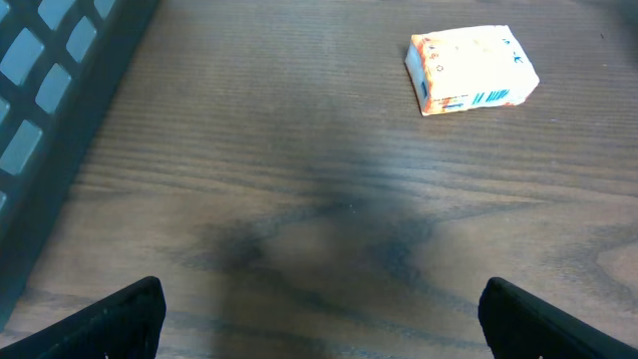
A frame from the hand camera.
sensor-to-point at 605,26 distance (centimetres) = 25.9
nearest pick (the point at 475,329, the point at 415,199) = point at 475,329
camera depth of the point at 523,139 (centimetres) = 21.8
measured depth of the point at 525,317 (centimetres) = 7.3
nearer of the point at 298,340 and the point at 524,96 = point at 298,340
